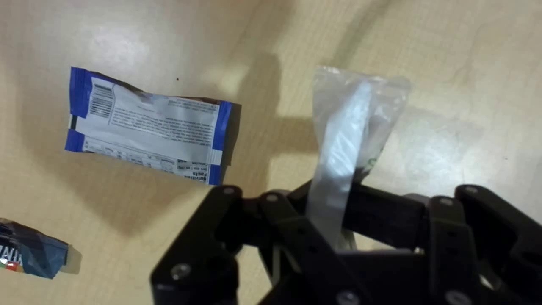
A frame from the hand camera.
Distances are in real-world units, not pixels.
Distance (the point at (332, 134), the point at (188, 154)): 0.152 m.
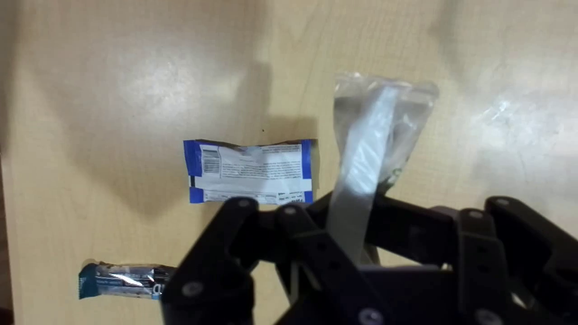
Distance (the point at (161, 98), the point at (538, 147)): 0.374 m.
